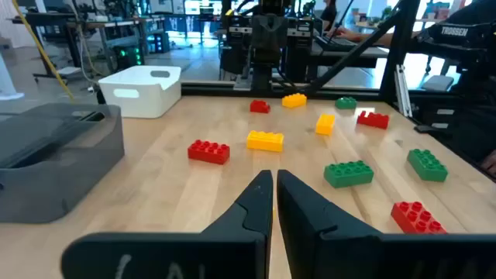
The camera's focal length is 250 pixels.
- Please estimate how far the small red block at <211, 152> lies from the yellow block at <262, 140>.
- Around 95 mm, point to point.
- Which lies at the greater depth: the yellow block at <262, 140> or the green block at <345, 174>?
- The yellow block is more distant.
- Sanity check: how long is the green block at <345, 174> really?
- About 69 mm.
- In the real world, how wide is the green block at <345, 174>?
- About 34 mm.
- The small red block at <211, 152> is how far from the camera?
- That's 405 mm.
